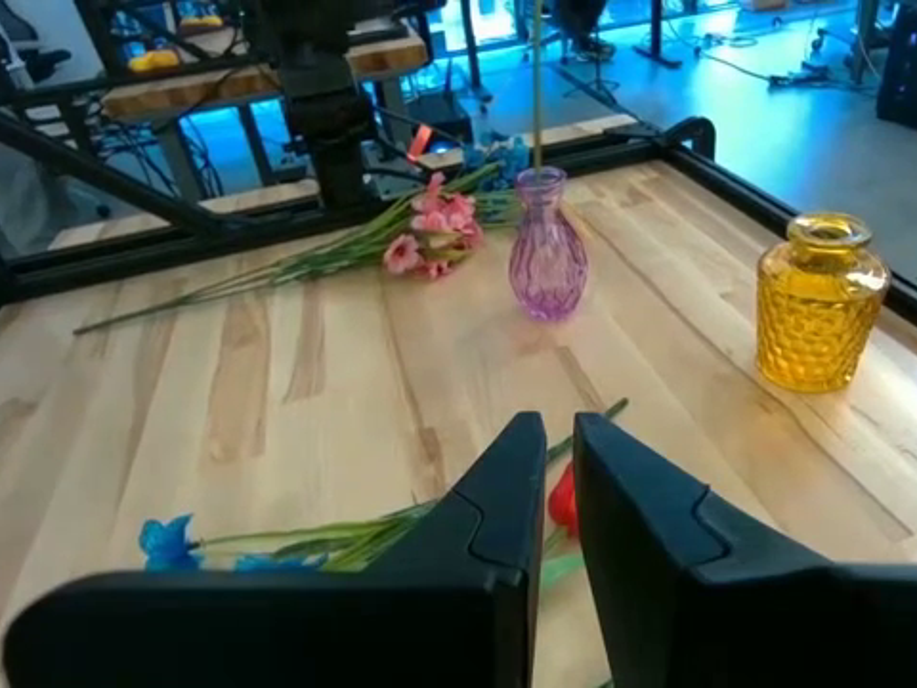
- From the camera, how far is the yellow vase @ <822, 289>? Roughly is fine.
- 14 in
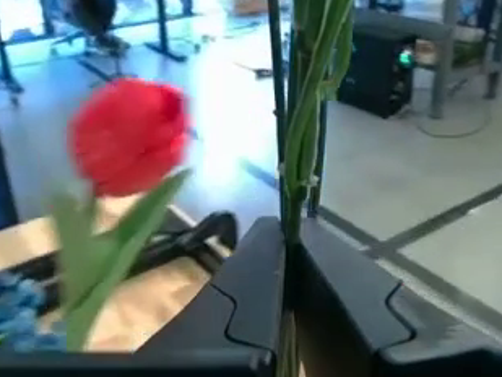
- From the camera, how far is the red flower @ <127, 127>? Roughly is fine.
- 6 in
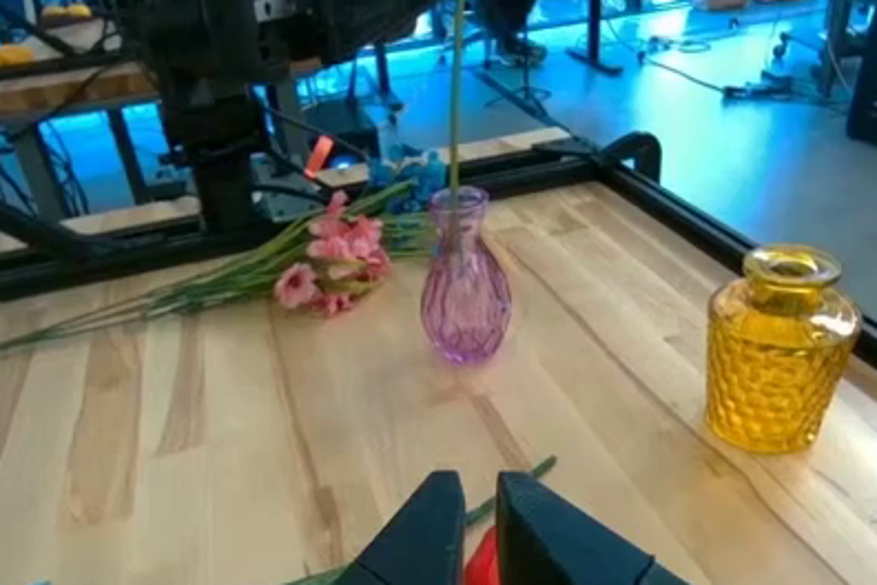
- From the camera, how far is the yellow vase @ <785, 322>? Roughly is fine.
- 14 in
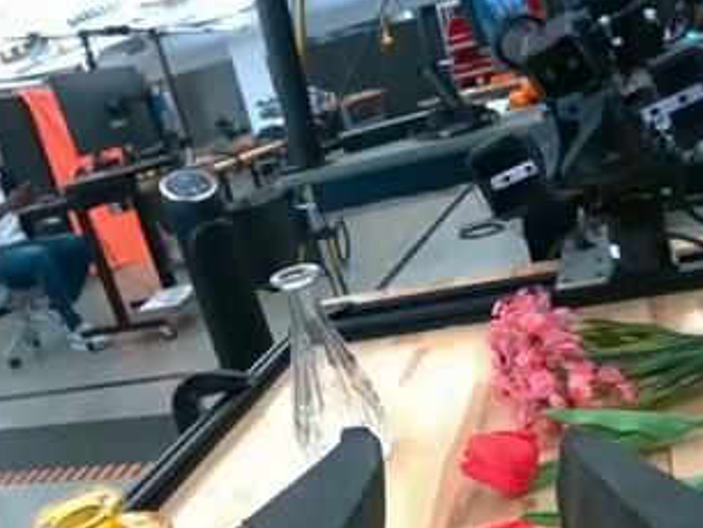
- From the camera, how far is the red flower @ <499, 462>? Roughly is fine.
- 17 in
